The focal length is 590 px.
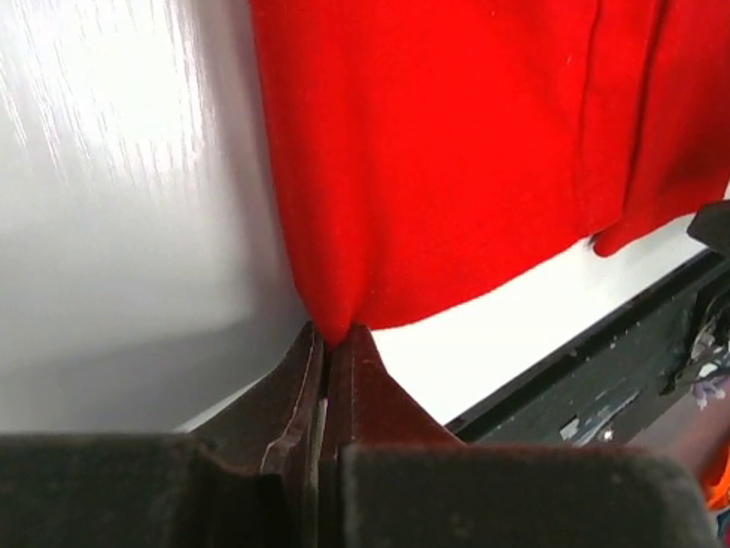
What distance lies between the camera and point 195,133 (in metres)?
0.105

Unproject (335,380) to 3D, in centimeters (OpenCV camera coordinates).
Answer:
(-0.5, 1.9, 10.3)

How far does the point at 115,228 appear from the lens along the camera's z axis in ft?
0.339

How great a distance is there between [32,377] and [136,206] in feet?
0.122

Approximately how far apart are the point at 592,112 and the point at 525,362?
106 mm

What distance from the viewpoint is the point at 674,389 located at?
0.399 metres

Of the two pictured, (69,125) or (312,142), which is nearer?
(69,125)

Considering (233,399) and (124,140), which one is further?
(233,399)

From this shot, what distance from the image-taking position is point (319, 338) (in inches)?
5.04

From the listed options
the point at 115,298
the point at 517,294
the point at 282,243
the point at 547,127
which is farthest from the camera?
the point at 517,294

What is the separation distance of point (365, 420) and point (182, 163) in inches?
2.26

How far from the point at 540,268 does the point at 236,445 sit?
0.162 meters

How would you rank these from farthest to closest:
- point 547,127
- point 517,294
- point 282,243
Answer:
point 517,294 → point 547,127 → point 282,243

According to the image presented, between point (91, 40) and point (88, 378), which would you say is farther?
point (88, 378)

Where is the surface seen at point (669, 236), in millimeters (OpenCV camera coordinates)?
(147, -18, 281)

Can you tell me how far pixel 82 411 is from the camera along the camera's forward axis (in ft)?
0.383

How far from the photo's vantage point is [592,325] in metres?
0.286

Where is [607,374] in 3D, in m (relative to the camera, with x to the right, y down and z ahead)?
(0.132, 0.055, 0.319)

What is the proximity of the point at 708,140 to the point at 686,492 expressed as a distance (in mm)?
247

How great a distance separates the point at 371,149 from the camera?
0.427 feet

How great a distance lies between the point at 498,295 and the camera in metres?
0.201

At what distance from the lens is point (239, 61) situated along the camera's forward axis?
0.104 meters

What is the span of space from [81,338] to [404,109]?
0.273ft
